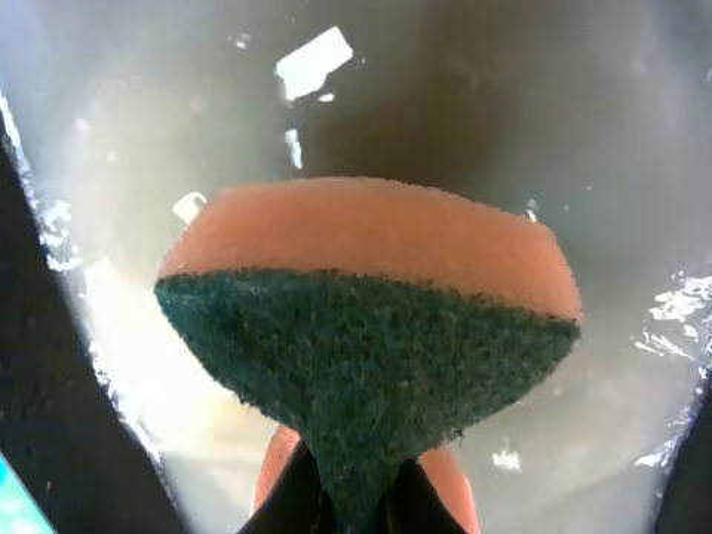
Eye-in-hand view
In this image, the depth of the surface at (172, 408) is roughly 157 millimeters.
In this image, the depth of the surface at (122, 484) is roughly 156 millimeters.
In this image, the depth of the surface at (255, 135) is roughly 110 millimeters.
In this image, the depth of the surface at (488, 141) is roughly 107 millimeters.
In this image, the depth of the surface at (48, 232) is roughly 125 millimeters.
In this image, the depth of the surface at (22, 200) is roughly 119 millimeters.
